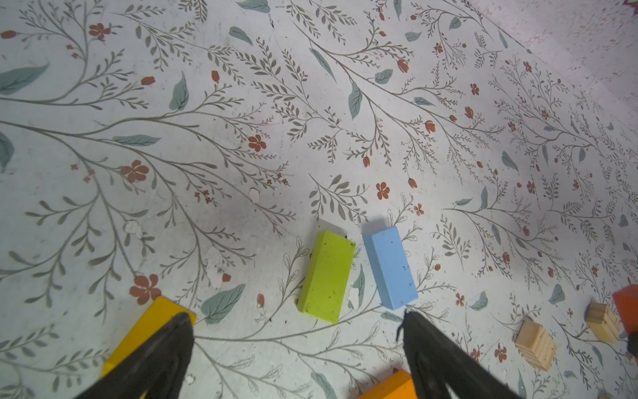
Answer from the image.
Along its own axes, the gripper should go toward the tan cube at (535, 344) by 9 in to the right and 5 in down.
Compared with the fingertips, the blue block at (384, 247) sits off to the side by 3 in to the right.
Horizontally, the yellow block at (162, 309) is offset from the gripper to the left.
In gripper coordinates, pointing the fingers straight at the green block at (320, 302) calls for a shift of 1 in to the right and 2 in down.
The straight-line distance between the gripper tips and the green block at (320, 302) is 3 in.
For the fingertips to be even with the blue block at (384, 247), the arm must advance 4 in.
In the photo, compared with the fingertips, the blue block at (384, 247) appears higher.
